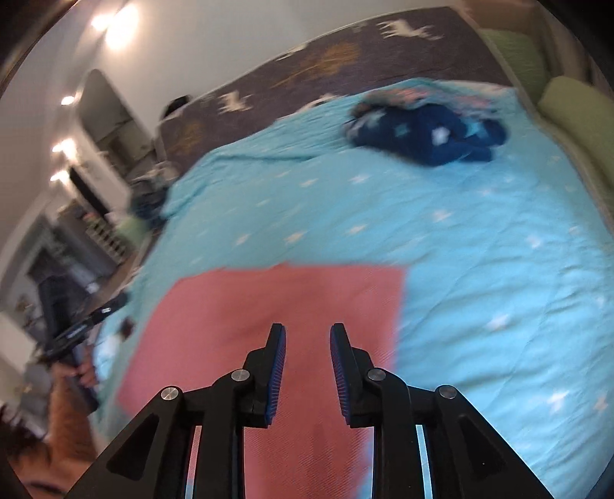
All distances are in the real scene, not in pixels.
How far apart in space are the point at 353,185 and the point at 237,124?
99.2 cm

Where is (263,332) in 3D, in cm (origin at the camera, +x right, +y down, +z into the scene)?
(-4.6, 6.3, 23.3)

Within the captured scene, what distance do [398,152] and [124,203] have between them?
11.059 feet

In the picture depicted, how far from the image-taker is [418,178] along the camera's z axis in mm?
305

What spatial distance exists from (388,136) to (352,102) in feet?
1.559

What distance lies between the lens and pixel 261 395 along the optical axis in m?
0.071

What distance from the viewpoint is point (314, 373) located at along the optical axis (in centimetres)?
18.0

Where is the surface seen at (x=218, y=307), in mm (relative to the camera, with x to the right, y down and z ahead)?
(-119, 49, 293)

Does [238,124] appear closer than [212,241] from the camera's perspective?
No

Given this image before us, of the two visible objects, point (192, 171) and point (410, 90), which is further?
point (192, 171)

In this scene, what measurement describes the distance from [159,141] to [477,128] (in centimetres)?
174.0

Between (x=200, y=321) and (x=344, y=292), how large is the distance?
0.661 ft

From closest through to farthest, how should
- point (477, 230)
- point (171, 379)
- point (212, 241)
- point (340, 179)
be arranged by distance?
1. point (477, 230)
2. point (171, 379)
3. point (340, 179)
4. point (212, 241)

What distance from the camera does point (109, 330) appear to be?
2.329ft

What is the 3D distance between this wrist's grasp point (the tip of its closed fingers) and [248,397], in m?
0.063

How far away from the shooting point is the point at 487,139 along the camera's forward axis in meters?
0.256

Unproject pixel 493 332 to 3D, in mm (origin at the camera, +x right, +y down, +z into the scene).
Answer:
(156, 52, 150)

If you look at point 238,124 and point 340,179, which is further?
point 238,124

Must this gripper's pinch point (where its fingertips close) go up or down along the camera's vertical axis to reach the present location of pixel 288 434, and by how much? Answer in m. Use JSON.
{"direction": "down", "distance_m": 0.092}

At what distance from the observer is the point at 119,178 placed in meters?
2.151

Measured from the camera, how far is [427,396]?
0.066m

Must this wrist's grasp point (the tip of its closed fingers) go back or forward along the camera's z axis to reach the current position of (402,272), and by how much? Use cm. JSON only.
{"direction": "forward", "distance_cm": 6.7}

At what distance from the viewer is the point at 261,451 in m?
0.151

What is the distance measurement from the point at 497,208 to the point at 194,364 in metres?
0.439

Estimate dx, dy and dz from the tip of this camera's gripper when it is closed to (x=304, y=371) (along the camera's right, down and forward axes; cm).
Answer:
(-0.4, 4.7, 5.5)

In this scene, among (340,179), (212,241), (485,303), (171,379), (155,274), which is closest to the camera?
(485,303)

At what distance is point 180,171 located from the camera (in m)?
1.236
